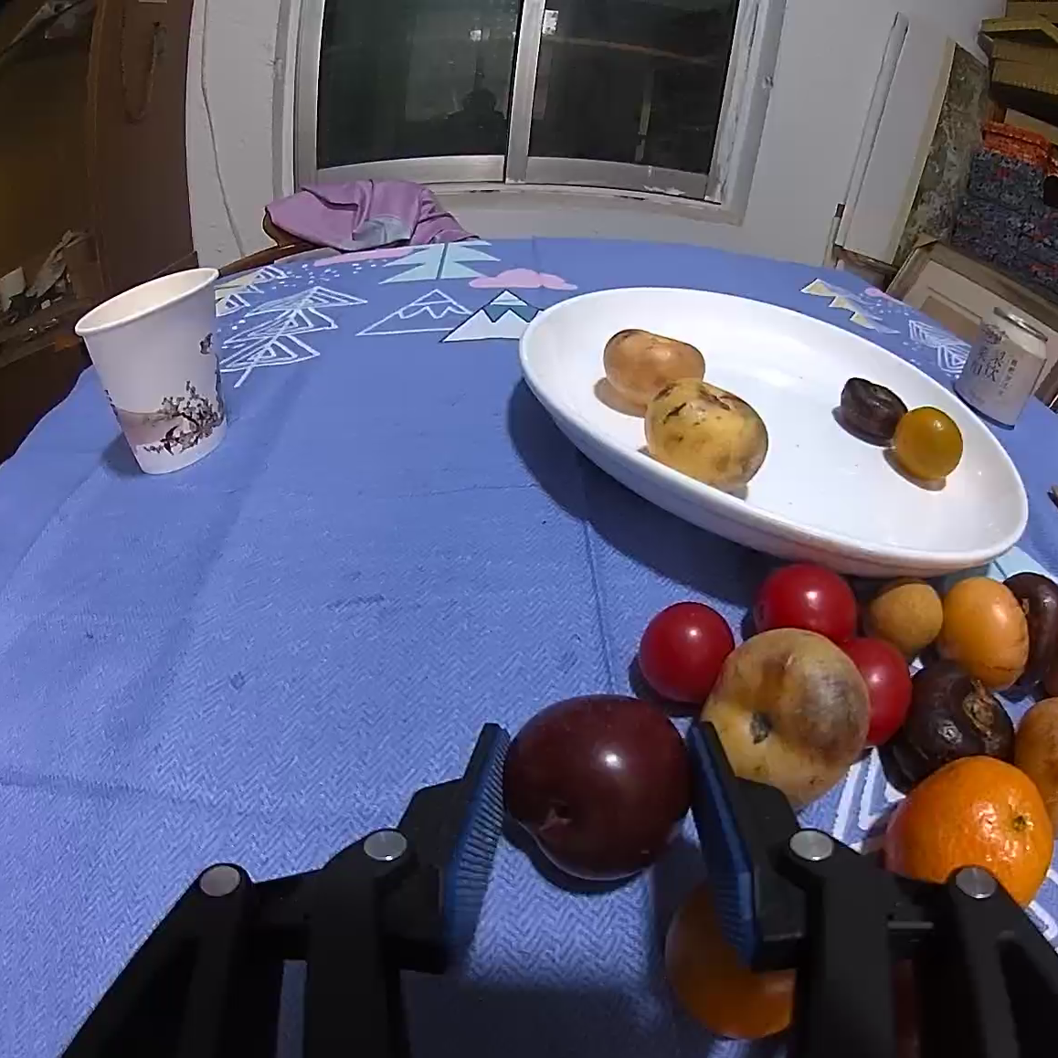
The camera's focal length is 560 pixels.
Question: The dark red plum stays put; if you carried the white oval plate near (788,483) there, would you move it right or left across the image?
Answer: Left.

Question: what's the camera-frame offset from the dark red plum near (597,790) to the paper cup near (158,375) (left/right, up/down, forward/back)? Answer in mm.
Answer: Left 187 mm, up 132 mm, forward 69 mm.

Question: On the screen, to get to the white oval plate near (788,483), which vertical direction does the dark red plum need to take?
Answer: Up.

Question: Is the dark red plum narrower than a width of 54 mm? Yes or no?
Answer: Yes.

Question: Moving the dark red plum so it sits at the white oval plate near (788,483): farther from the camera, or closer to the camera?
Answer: Farther.

